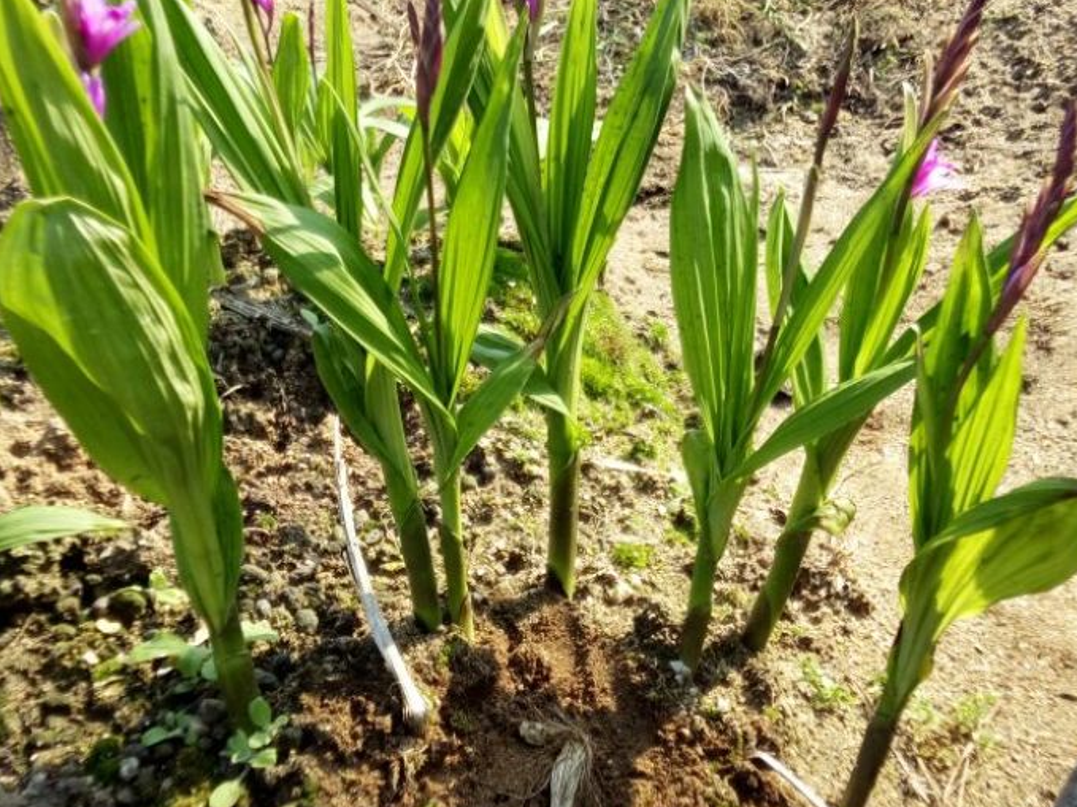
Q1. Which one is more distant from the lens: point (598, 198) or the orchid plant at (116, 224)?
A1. point (598, 198)

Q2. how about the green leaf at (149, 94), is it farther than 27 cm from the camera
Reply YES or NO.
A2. YES.

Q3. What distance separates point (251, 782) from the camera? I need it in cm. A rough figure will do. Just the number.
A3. 60

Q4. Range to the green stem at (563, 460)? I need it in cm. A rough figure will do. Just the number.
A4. 66

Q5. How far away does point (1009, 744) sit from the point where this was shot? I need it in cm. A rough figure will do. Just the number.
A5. 68

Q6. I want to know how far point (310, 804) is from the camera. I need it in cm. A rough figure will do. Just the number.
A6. 60

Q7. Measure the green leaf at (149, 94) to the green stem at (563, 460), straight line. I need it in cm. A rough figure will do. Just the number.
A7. 27

